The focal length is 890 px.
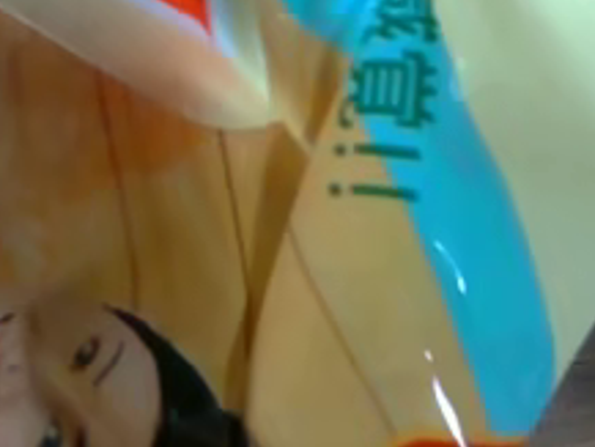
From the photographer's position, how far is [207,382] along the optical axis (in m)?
0.082

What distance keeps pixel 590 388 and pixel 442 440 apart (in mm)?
57

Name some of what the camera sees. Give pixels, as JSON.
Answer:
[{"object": "snack bag", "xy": [302, 75]}]

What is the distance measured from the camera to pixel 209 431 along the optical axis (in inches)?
3.17

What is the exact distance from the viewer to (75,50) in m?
0.096

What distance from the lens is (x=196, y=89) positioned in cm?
9.4

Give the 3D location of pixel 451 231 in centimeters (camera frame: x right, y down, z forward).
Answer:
(1.4, 0.1, 7.9)

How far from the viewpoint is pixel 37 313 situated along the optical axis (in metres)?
0.087

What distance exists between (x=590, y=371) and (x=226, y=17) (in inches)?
2.83

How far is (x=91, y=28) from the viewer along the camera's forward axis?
0.096 m

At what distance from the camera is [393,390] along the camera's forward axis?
0.077 m

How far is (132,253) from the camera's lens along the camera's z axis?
0.286 feet

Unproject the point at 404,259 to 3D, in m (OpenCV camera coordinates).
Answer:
(0.010, 0.003, 0.079)

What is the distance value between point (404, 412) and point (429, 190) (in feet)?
0.064
